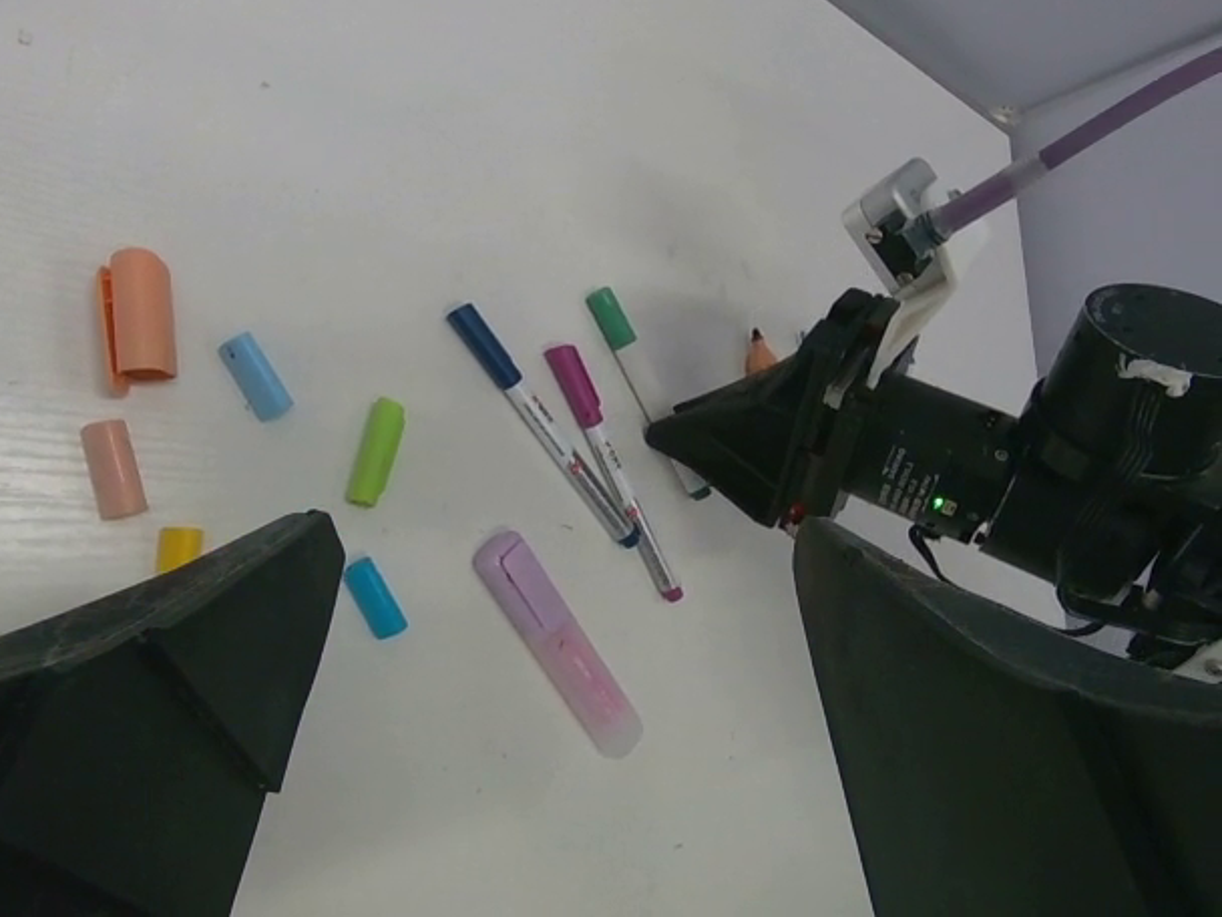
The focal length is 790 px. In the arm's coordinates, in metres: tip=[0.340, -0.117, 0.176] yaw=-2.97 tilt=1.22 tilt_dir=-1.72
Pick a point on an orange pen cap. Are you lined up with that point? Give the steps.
Orange pen cap: pixel (133, 284)
Going straight down, the gripper lands at: (268, 560)
Gap right in the image ~ -0.056 m
Gap up in the image ~ 0.083 m
Image right, in the arm's axes = (cos(yaw), sin(yaw)) = (cos(-2.97), sin(-2.97)) = (-0.985, -0.171)
Image up, in the arm's axes = (-sin(yaw), cos(yaw)) = (0.171, -0.985)
Move = gap right * image right + gap up * image up = -0.056 * (-0.985, -0.171) + 0.083 * (0.171, -0.985) = (0.069, -0.072) m
Target = tip + move = (0.340, -0.117) + (0.069, -0.072) = (0.409, -0.189) m
Length of the move = sqrt(0.069**2 + (-0.072)**2) = 0.100 m
Lined up (within 0.02 m)? 0.100 >= 0.02, so no
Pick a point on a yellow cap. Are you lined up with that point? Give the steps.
Yellow cap: pixel (179, 543)
Going straight down, the gripper lands at: (268, 560)
Gap right in the image ~ -0.031 m
Gap up in the image ~ 0.004 m
Image right, in the arm's axes = (cos(yaw), sin(yaw)) = (cos(-2.97), sin(-2.97)) = (-0.985, -0.171)
Image up, in the arm's axes = (-sin(yaw), cos(yaw)) = (0.171, -0.985)
Move = gap right * image right + gap up * image up = -0.031 * (-0.985, -0.171) + 0.004 * (0.171, -0.985) = (0.031, 0.001) m
Target = tip + move = (0.340, -0.117) + (0.031, 0.001) = (0.371, -0.116) m
Length of the move = sqrt(0.031**2 + 0.001**2) = 0.031 m
Lined up (within 0.02 m)? 0.031 >= 0.02, so no
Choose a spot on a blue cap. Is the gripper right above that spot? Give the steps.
Blue cap: pixel (465, 318)
Going straight down, the gripper lands at: (268, 560)
Gap right in the image ~ 0.070 m
Gap up in the image ~ 0.104 m
Image right, in the arm's axes = (cos(yaw), sin(yaw)) = (cos(-2.97), sin(-2.97)) = (-0.985, -0.171)
Image up, in the arm's axes = (-sin(yaw), cos(yaw)) = (0.171, -0.985)
Move = gap right * image right + gap up * image up = 0.070 * (-0.985, -0.171) + 0.104 * (0.171, -0.985) = (-0.051, -0.114) m
Target = tip + move = (0.340, -0.117) + (-0.051, -0.114) = (0.289, -0.231) m
Length of the move = sqrt((-0.051)**2 + (-0.114)**2) = 0.125 m
Lined up (within 0.02 m)? 0.125 >= 0.02, so no
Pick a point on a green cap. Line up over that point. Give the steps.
Green cap: pixel (603, 304)
Going straight down, the gripper lands at: (268, 560)
Gap right in the image ~ 0.149 m
Gap up in the image ~ 0.132 m
Image right, in the arm's axes = (cos(yaw), sin(yaw)) = (cos(-2.97), sin(-2.97)) = (-0.985, -0.171)
Image up, in the arm's axes = (-sin(yaw), cos(yaw)) = (0.171, -0.985)
Move = gap right * image right + gap up * image up = 0.149 * (-0.985, -0.171) + 0.132 * (0.171, -0.985) = (-0.124, -0.155) m
Target = tip + move = (0.340, -0.117) + (-0.124, -0.155) = (0.216, -0.272) m
Length of the move = sqrt((-0.124)**2 + (-0.155)**2) = 0.198 m
Lined up already (within 0.02 m)? 0.198 >= 0.02, so no
